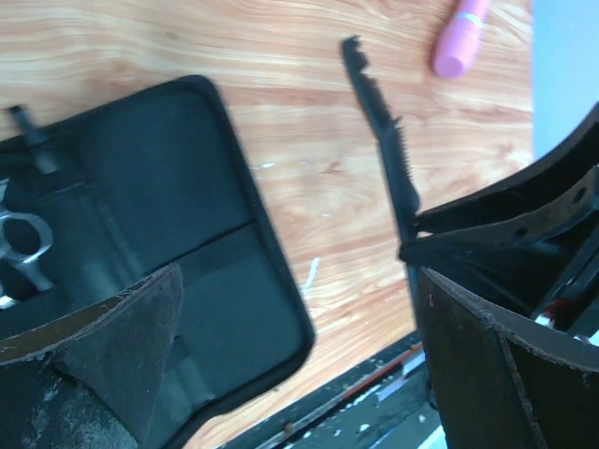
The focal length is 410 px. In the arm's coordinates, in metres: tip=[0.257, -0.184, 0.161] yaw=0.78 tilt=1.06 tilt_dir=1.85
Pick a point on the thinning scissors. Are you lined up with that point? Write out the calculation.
Thinning scissors: pixel (21, 261)
Spot straight below the gripper: (154, 251)
Error right in the picture ≈ -0.069 m
Error up in the picture ≈ -0.002 m
Picture right, in the arm's axes = (cos(yaw), sin(yaw)) = (cos(0.78), sin(0.78)) = (0.711, 0.703)
Picture up, in the arm's axes = (-sin(yaw), cos(yaw)) = (-0.703, 0.711)
Move = error right × picture right + error up × picture up = -0.069 × (0.711, 0.703) + (-0.002) × (-0.703, 0.711) = (-0.048, -0.050) m
Goal = tip + move = (0.257, -0.184) + (-0.048, -0.050) = (0.209, -0.234) m
Distance to move = √((-0.048)² + (-0.050)²) = 0.069 m
Lined up (within 0.02 m)? 0.069 ≥ 0.02, so no
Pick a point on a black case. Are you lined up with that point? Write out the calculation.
Black case: pixel (143, 196)
Spot straight below the gripper: (154, 251)
Error right in the picture ≈ -0.008 m
Error up in the picture ≈ 0.033 m
Picture right, in the arm's axes = (cos(yaw), sin(yaw)) = (cos(0.78), sin(0.78)) = (0.711, 0.703)
Picture up, in the arm's axes = (-sin(yaw), cos(yaw)) = (-0.703, 0.711)
Move = error right × picture right + error up × picture up = -0.008 × (0.711, 0.703) + 0.033 × (-0.703, 0.711) = (-0.029, 0.018) m
Goal = tip + move = (0.257, -0.184) + (-0.029, 0.018) = (0.228, -0.166) m
Distance to move = √((-0.029)² + 0.018²) = 0.034 m
Lined up (within 0.02 m)? 0.034 ≥ 0.02, so no
